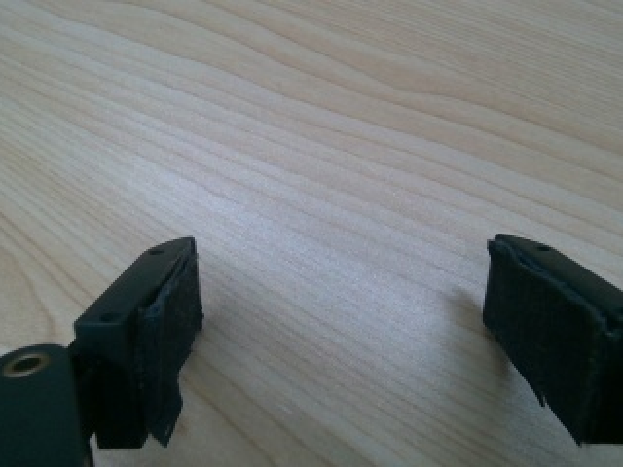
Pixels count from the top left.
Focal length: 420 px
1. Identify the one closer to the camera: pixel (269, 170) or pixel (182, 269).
Pixel (182, 269).
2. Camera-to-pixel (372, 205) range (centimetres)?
Approximately 12.4 centimetres.
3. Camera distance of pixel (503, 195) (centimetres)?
Approximately 12.5 centimetres.
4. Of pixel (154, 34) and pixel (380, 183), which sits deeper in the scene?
Pixel (154, 34).
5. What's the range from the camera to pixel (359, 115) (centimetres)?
Approximately 13.7 centimetres.
